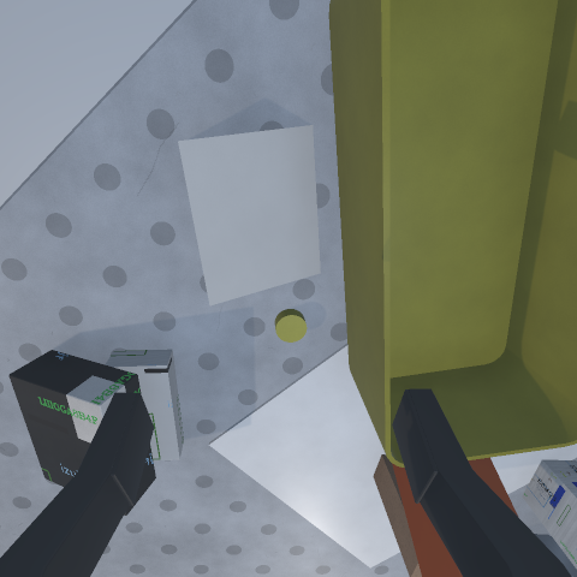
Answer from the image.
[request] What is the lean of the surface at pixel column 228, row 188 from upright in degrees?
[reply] 67°.
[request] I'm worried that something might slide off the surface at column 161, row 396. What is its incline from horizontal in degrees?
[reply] 0°.
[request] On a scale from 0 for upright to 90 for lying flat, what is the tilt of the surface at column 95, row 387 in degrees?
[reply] 0°.
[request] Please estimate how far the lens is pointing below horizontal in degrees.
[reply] 66°.
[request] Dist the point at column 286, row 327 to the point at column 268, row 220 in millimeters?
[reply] 87 mm.
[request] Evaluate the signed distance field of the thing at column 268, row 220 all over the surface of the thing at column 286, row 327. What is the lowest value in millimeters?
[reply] 27 mm.
